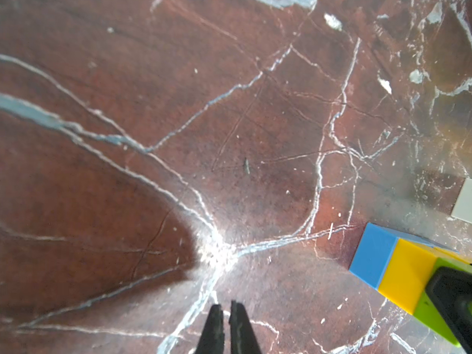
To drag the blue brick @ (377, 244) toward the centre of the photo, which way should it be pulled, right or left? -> left
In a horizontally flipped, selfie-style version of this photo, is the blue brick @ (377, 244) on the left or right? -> left
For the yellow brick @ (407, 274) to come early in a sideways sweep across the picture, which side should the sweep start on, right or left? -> right
